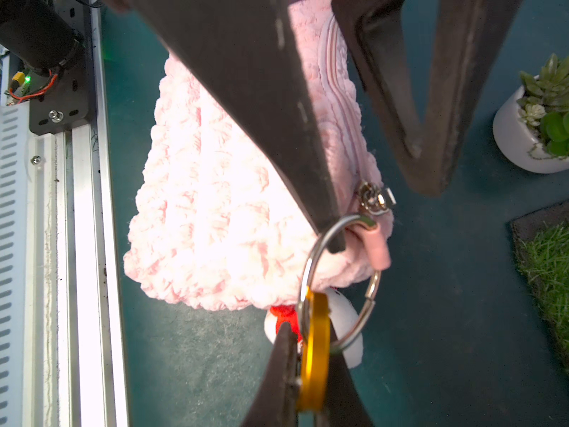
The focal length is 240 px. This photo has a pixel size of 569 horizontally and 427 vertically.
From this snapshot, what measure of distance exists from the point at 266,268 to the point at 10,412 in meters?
0.298

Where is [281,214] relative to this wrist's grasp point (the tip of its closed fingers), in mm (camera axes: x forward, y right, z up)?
(4, -5, 47)

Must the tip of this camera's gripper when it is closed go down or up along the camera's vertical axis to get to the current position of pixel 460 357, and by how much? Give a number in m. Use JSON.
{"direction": "down", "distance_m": 0.063}

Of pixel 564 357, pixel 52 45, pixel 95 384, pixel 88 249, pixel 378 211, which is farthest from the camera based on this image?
pixel 52 45

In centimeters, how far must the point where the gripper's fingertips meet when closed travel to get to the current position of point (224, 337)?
14.6

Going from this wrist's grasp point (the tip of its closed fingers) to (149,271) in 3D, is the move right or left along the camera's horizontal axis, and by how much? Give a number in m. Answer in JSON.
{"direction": "left", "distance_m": 0.076}

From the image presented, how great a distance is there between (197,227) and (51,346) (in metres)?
0.234

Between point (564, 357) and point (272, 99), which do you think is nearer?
point (272, 99)

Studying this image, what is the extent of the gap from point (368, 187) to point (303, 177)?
0.122ft

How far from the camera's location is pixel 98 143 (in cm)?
28.0

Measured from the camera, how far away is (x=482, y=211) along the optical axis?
0.218m

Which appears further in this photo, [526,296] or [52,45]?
[52,45]

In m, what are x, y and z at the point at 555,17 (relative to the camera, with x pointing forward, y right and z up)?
(0.252, 0.310, 0.208)

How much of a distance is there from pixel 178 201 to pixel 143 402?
0.629 feet

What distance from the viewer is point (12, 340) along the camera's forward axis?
0.790ft

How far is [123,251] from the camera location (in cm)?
24.8

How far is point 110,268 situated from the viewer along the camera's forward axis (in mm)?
246

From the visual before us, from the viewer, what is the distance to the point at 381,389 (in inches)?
7.79

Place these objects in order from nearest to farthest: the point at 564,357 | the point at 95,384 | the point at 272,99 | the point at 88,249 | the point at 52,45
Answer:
the point at 272,99 < the point at 564,357 < the point at 95,384 < the point at 88,249 < the point at 52,45

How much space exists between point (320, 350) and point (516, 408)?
9.30 inches

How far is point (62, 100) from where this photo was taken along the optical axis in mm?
286

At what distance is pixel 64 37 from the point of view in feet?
0.925

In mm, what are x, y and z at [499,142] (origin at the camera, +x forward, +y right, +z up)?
(223, 210, 65)

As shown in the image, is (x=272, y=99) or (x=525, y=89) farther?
(x=525, y=89)

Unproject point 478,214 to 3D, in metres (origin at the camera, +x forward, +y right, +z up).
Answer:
(0.217, 0.182, -0.001)

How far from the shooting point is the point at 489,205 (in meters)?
0.218

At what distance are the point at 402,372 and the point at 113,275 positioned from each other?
0.276 metres
